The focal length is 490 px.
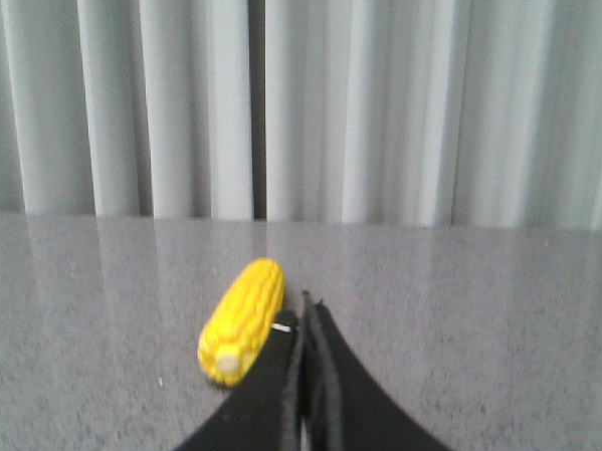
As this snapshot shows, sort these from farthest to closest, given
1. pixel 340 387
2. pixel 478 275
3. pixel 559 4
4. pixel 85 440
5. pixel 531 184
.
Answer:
pixel 531 184, pixel 559 4, pixel 478 275, pixel 85 440, pixel 340 387

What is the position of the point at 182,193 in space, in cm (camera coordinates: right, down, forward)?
(-18.4, -5.0, 76.4)

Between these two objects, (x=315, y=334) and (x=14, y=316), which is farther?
(x=14, y=316)

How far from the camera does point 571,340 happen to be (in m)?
0.42

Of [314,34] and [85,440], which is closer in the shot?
[85,440]

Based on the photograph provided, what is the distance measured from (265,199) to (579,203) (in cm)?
45.2

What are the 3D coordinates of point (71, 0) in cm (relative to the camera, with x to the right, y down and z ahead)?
(-32.0, -31.5, 68.5)

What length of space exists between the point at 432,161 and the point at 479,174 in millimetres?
79

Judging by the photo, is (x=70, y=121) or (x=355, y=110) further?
(x=70, y=121)

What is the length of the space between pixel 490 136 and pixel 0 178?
0.74 meters

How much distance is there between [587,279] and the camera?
54.3cm

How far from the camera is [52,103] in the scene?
728 mm

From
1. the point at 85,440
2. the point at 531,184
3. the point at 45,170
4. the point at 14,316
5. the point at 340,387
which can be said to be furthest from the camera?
the point at 45,170

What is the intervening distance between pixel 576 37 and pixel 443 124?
206 mm

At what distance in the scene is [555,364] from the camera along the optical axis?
38.5 cm

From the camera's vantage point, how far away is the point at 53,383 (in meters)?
0.35

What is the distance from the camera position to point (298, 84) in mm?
684

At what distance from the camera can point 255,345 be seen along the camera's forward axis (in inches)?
13.33

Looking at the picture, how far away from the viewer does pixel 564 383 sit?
0.36m

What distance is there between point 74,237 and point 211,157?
0.721ft

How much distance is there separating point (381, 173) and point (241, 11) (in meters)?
0.30

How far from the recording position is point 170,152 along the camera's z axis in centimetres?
74.1

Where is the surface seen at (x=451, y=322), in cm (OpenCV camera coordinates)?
(13.3, 8.6, 44.4)
